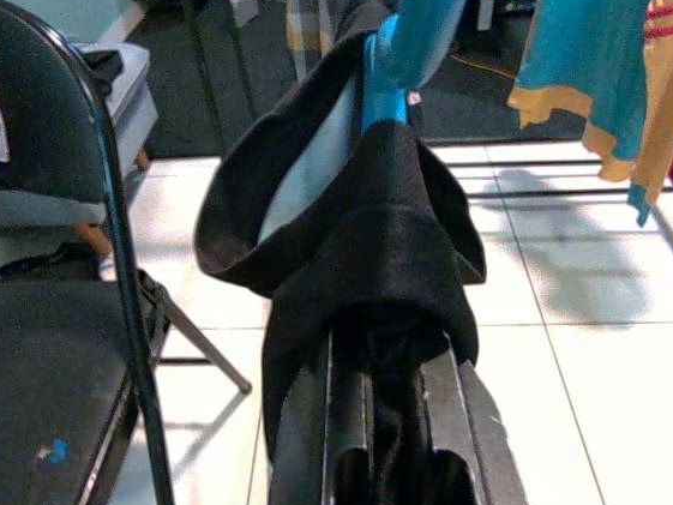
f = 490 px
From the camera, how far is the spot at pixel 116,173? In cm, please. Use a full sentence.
Measured from the camera, the spot at pixel 116,173 is 47.3 cm away.
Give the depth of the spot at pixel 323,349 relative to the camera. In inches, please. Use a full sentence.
In this image, the depth of the spot at pixel 323,349 is roughly 3.0 in.
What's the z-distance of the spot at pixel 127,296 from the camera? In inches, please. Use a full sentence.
The spot at pixel 127,296 sits 19.4 in from the camera.
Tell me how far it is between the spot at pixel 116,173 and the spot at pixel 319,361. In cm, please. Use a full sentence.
The 3D distance between the spot at pixel 116,173 and the spot at pixel 319,361 comes to 46.1 cm.
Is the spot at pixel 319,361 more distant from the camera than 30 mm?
yes
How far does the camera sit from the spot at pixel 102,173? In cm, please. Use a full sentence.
Relative to the camera, the spot at pixel 102,173 sits at a depth of 47.1 cm.
